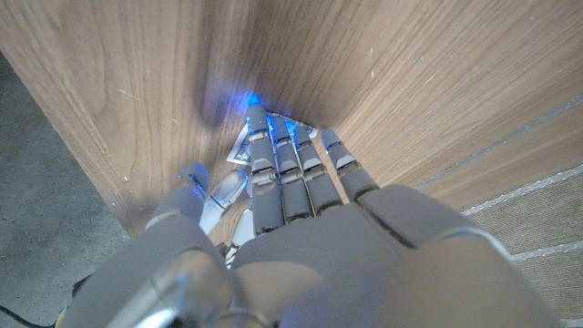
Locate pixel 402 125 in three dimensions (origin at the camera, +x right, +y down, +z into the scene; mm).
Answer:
(138, -48, 245)

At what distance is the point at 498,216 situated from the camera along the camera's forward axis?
0.445 m

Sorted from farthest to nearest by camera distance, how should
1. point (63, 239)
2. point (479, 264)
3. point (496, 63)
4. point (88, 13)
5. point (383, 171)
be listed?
point (63, 239)
point (383, 171)
point (496, 63)
point (88, 13)
point (479, 264)

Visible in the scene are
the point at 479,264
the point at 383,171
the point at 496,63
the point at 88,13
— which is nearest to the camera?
the point at 479,264

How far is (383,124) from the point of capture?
0.240 metres

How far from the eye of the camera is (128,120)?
187mm

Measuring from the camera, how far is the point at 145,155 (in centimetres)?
23.1

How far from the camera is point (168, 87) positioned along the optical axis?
0.162m

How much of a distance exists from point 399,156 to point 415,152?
2.2cm

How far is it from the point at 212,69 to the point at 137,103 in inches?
2.90

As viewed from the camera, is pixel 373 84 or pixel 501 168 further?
pixel 501 168

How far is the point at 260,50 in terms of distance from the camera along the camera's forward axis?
0.485ft

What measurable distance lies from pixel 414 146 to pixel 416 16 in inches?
6.93

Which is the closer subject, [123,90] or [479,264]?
[479,264]

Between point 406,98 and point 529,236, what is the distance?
440mm

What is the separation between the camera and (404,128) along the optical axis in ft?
0.824

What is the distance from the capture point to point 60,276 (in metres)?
1.331

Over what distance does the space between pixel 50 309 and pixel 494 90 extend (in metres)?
2.383

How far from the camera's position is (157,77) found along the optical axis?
0.504ft

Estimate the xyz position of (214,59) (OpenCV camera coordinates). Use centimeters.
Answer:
(-5.3, -7.3, 14.8)

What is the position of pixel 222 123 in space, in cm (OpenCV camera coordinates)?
(-6.3, -4.1, 20.0)

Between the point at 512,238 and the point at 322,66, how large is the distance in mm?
546
